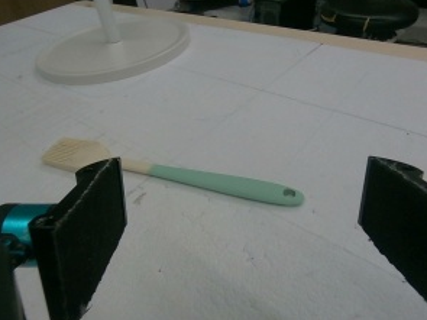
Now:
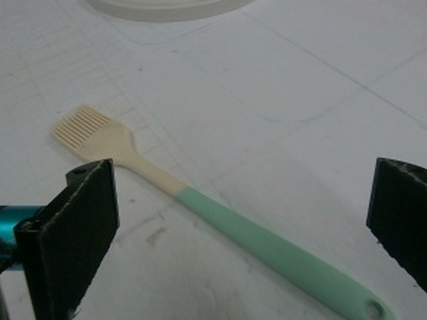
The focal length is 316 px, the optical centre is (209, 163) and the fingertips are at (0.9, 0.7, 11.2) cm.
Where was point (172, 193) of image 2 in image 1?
[145, 171]
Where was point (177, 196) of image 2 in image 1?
[149, 172]
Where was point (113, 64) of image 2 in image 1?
[79, 112]
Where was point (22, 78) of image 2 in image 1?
[5, 135]
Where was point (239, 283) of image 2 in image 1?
[204, 207]
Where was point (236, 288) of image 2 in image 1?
[203, 210]
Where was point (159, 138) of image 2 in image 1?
[127, 146]
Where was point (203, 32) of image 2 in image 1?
[143, 81]
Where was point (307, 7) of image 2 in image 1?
[214, 54]
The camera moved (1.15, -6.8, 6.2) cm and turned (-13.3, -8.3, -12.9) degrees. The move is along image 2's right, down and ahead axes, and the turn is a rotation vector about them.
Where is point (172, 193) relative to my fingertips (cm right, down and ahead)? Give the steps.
In image 1: (145, 171)
Lens distortion: small
Without the rotation = (145, 171) rotated by (13.3, 8.3, 12.9) degrees = (199, 88)
Disparity in y = 88 - 193 = -105 px
Pixels from centre = 88 - 163 = -75 px
Depth = (focal length · move down - pixels from centre · move ahead) / disparity = (316 · (-6.8) - (-75) · 6.2) / (-105) = (-2148.8 - (-465)) / (-105) = -1683.8 / (-105) = 16.0 cm
Right of the camera = (x - centre x) · depth / focal length = (172 - 209) · 16.0 / 316 = -1.9 cm
Down from the camera = (y - centre y) · depth / focal length = (193 - 163) · 16.0 / 316 = 1.5 cm
From the fingertips = (right, down, depth) - fingertips = (-1.9, 1.5, 16.0) - (0.9, 0.7, 11.2) = (-2.8, 0.8, 4.8) cm
If I closed now, would that point be between the fingertips? no
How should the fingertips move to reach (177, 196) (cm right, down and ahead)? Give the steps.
In image 1: (149, 172)
Lens distortion: small
Without the rotation = (149, 172) rotated by (13.3, 8.3, 12.9) degrees = (202, 90)
Disparity in y = 90 - 196 = -106 px
Pixels from centre = 90 - 163 = -73 px
Depth = (focal length · move down - pixels from centre · move ahead) / disparity = (316 · (-6.8) - (-73) · 6.2) / (-106) = (-2148.8 - (-452.6)) / (-106) = -1696.2 / (-106) = 16.0 cm
Right of the camera = (x - centre x) · depth / focal length = (177 - 209) · 16.0 / 316 = -1.6 cm
Down from the camera = (y - centre y) · depth / focal length = (196 - 163) · 16.0 / 316 = 1.7 cm
From the fingertips = (right, down, depth) - fingertips = (-1.6, 1.7, 16.0) - (0.9, 0.7, 11.2) = (-2.5, 1.0, 4.8) cm
If I closed now, would that point be between the fingertips? no
